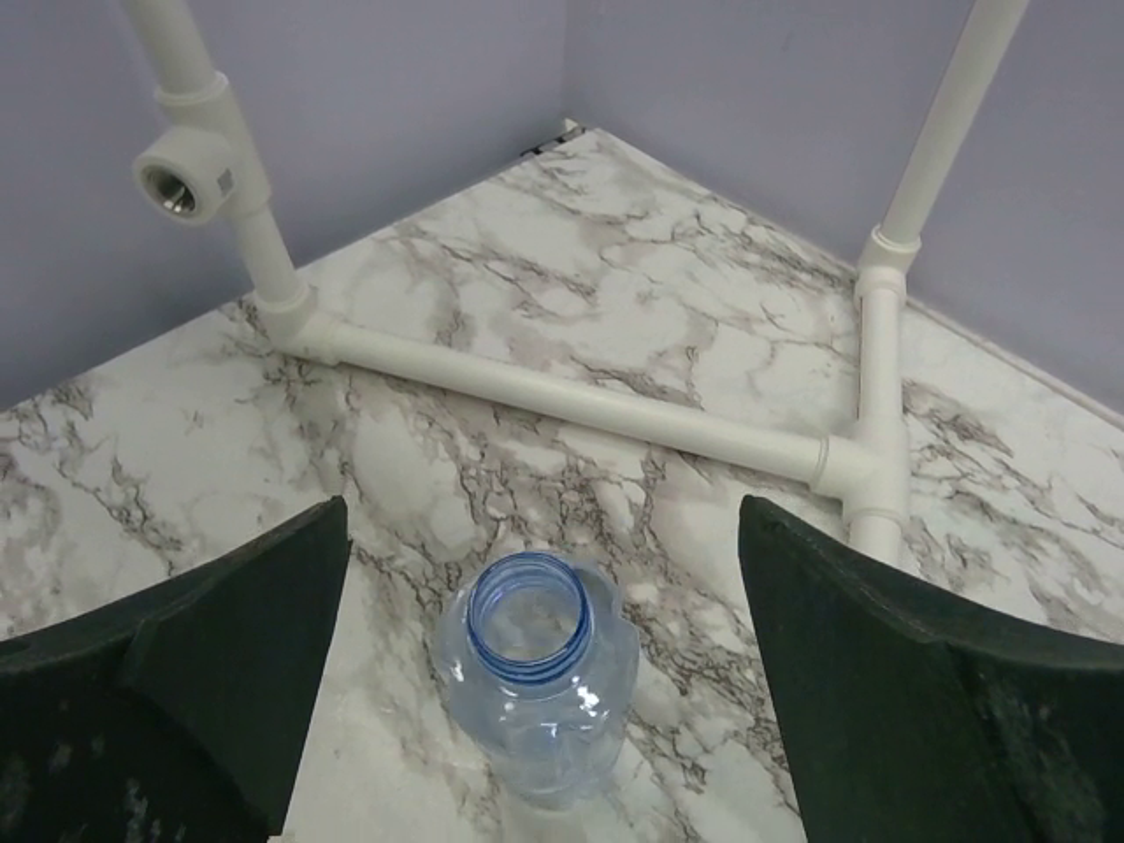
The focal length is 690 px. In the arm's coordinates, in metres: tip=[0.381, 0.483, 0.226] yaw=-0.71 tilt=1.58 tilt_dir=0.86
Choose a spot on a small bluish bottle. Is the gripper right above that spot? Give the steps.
Small bluish bottle: pixel (536, 654)
Where the gripper would land: (540, 557)
Offset right in the image ≈ -0.001 m
Offset up in the image ≈ -0.016 m
Image right, in the arm's axes = (cos(yaw), sin(yaw)) = (cos(-0.71), sin(-0.71)) = (0.758, -0.652)
Image up, in the arm's axes = (-sin(yaw), cos(yaw)) = (0.652, 0.758)
Move = offset right × image right + offset up × image up = -0.001 × (0.758, -0.652) + (-0.016) × (0.652, 0.758) = (-0.011, -0.011) m
Target = tip + move = (0.381, 0.483) + (-0.011, -0.011) = (0.370, 0.472) m
Length of the move = √((-0.011)² + (-0.011)²) = 0.016 m
Lined up (within 0.02 m)? 0.016 < 0.02, so yes
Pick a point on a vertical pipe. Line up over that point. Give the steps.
Vertical pipe: pixel (945, 132)
Where the gripper would land: (540, 557)
Offset right in the image ≈ 0.232 m
Offset up in the image ≈ 0.310 m
Image right, in the arm's axes = (cos(yaw), sin(yaw)) = (cos(-0.71), sin(-0.71)) = (0.758, -0.652)
Image up, in the arm's axes = (-sin(yaw), cos(yaw)) = (0.652, 0.758)
Move = offset right × image right + offset up × image up = 0.232 × (0.758, -0.652) + 0.310 × (0.652, 0.758) = (0.378, 0.084) m
Target = tip + move = (0.381, 0.483) + (0.378, 0.084) = (0.759, 0.567) m
Length of the move = √(0.378² + 0.084²) = 0.387 m
Lined up already (within 0.02 m)? 0.387 ≥ 0.02, so no
